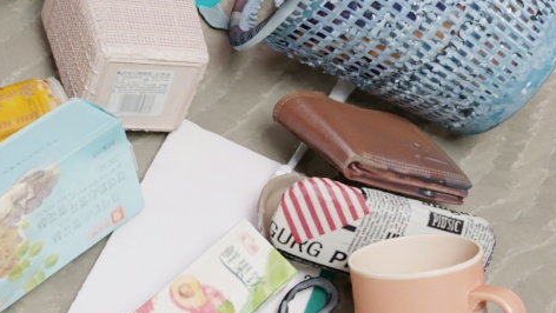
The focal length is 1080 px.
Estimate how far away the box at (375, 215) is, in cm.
72.7
